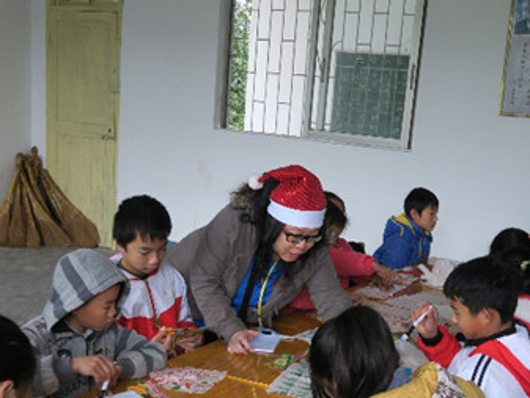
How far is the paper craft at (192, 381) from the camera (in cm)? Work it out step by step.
Edge pixels: (150, 375), (217, 382)
Physical size: about 22.2 cm
Size in pixels = sqrt((217 - 150)^2 + (382 - 375)^2) = 67 px
Focal length: about 730 px
Distance = focal length * physical size / size in pixels = 730 * 22.2 / 67 = 241.9 cm
